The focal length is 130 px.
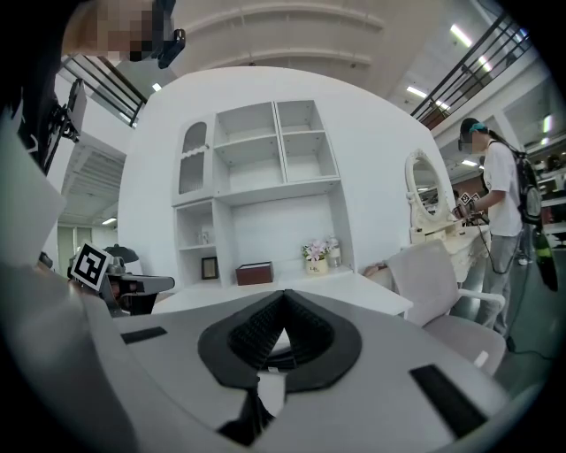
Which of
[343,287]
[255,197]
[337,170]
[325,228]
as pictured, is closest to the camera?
[343,287]

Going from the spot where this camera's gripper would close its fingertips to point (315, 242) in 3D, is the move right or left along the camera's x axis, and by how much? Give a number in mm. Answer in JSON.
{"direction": "right", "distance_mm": 167}

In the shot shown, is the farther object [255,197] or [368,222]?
[368,222]

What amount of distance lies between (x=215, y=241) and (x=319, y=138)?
869 millimetres

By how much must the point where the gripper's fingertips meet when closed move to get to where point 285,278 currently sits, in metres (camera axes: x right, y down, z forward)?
(0.008, 0.238, 0.611)

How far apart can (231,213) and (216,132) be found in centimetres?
56.4

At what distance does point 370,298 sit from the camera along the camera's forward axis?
0.373 m

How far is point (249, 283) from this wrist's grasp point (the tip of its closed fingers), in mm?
683

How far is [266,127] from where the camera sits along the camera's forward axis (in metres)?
0.951

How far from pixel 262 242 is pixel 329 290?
541 millimetres

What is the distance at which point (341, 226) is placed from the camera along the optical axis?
0.750 metres

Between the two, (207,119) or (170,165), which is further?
(170,165)

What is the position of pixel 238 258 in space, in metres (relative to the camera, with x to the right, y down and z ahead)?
(-0.326, 0.229, 0.893)

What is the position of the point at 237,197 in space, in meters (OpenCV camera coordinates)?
(-0.275, -0.165, 0.740)

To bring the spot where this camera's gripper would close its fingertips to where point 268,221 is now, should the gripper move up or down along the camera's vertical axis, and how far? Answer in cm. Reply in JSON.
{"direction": "up", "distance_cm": 8.4}

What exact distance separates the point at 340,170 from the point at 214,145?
0.762 m

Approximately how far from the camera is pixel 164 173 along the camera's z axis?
0.930 m

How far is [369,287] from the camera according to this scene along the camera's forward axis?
18.02 inches

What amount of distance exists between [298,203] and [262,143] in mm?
454

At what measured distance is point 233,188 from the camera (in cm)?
92.7

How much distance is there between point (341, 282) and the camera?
1.851 ft

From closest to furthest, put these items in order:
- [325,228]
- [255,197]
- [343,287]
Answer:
[343,287], [255,197], [325,228]

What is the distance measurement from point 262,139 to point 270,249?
0.697 meters

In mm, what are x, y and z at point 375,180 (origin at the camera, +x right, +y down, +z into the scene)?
(726, -371, 924)

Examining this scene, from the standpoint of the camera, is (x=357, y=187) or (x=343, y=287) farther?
(x=357, y=187)

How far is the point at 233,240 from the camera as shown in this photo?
0.854 meters

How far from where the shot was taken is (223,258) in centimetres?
68.6
